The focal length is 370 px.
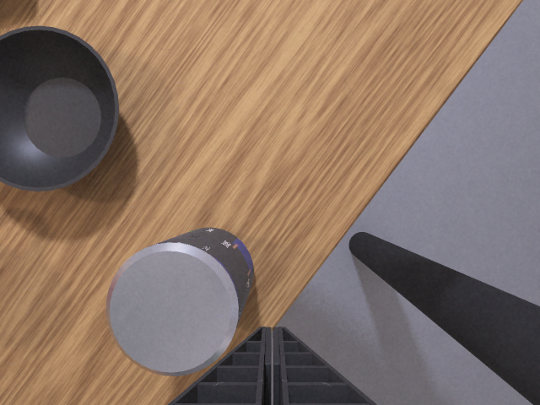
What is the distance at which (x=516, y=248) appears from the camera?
1211 millimetres

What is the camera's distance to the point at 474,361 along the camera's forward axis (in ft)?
4.01

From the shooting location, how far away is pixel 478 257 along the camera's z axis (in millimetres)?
1217

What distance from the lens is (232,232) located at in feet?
1.00

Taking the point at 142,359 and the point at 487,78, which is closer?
the point at 142,359

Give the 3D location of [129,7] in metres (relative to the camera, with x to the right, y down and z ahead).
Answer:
(-0.118, -0.164, 0.307)

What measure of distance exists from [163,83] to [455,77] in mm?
240

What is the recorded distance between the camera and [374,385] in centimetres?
123.6

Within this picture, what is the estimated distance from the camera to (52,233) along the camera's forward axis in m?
0.31

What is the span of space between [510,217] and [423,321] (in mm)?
451

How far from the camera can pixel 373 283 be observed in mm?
1231

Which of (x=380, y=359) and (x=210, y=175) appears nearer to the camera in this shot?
(x=210, y=175)

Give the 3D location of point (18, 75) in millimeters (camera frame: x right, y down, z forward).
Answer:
(-205, -104, 298)

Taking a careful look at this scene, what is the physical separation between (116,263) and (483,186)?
123.8 cm

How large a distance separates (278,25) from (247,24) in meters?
0.03

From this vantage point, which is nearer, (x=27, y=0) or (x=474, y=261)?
(x=27, y=0)

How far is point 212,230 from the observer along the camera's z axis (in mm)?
279
